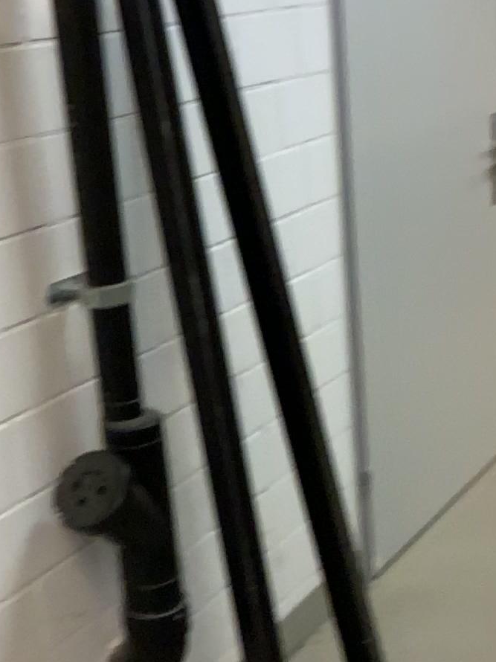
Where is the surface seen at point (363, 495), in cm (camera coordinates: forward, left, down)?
(307, -29, 42)

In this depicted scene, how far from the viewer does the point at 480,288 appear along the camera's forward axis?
12.0 feet

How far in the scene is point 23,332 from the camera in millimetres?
1962

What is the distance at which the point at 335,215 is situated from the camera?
283 centimetres

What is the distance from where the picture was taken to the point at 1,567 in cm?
195

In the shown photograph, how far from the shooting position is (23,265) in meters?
1.95

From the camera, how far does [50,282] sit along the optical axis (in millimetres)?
1992

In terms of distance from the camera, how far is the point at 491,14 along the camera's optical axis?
11.9 ft

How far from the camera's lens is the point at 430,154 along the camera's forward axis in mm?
3266

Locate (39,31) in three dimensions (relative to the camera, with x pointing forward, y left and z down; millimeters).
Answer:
(1923, 337, -485)

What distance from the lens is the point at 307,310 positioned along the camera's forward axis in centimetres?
279

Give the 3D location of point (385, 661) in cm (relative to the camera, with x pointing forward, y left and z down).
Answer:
(280, -32, 77)
